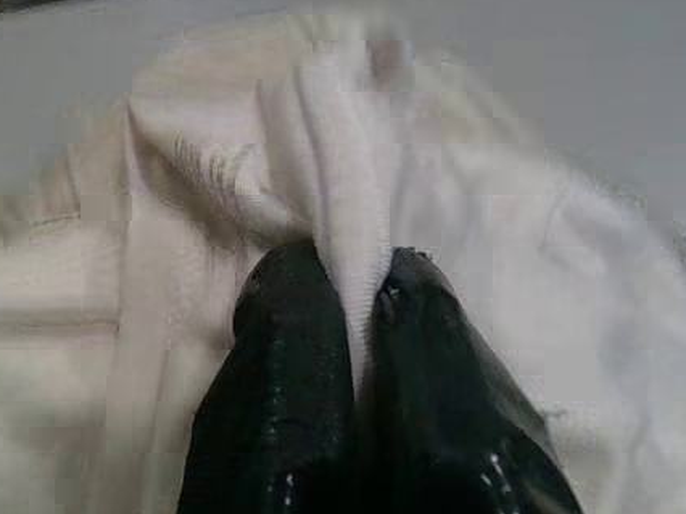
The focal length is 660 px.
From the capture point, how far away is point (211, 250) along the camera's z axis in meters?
0.109

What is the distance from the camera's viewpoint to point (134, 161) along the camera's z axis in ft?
0.410

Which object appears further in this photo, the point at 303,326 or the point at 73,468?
the point at 73,468

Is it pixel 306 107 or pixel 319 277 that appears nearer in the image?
pixel 319 277

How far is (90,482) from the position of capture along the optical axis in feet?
0.318

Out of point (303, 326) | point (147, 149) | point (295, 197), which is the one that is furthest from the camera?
point (147, 149)

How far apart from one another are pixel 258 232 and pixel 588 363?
0.058 metres

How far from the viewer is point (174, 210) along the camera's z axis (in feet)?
0.382

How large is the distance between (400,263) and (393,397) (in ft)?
0.063

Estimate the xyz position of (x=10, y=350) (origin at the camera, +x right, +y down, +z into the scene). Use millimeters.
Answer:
(-57, 16, 111)

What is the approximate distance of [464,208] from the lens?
0.125m

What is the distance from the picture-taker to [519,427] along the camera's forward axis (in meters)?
0.065

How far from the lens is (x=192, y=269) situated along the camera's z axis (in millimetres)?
108

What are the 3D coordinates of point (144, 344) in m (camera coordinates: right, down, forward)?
(-0.031, 0.014, 0.104)

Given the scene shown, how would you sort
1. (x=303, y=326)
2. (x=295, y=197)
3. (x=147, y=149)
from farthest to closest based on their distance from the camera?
(x=147, y=149) → (x=295, y=197) → (x=303, y=326)

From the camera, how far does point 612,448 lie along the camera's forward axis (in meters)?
0.104

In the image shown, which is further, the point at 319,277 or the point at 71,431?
the point at 71,431

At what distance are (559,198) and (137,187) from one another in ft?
0.284

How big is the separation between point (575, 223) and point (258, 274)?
8.5cm

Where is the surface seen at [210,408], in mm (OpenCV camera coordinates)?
(-13, 15, 66)

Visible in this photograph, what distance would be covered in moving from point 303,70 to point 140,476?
0.071m

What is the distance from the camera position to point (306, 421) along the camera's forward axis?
0.205 ft
